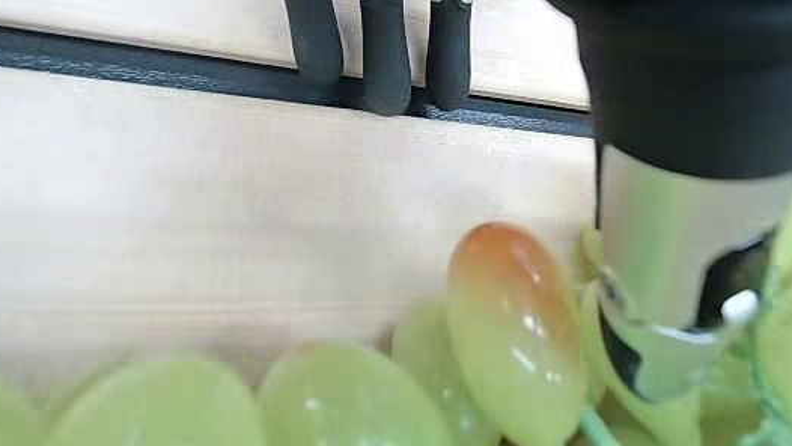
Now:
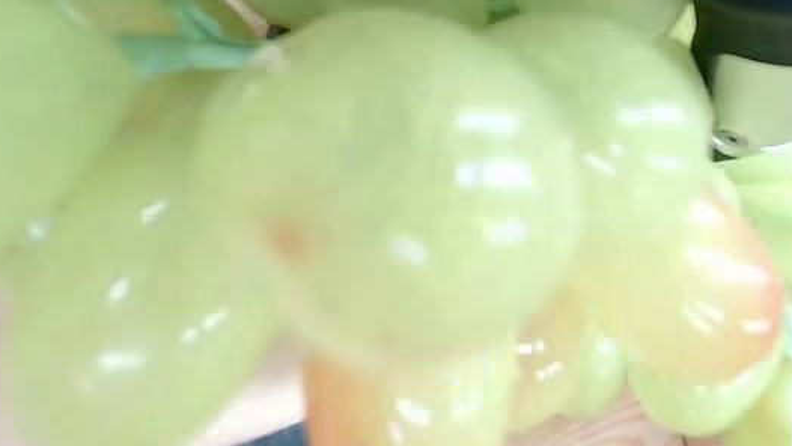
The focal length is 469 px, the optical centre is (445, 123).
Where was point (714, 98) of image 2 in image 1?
out of view
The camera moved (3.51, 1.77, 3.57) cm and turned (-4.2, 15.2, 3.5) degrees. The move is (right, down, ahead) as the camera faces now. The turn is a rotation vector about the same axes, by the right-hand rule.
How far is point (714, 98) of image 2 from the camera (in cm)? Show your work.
Same point in image 1: out of view, so can't triangulate
Estimated depth: about 8.7 cm
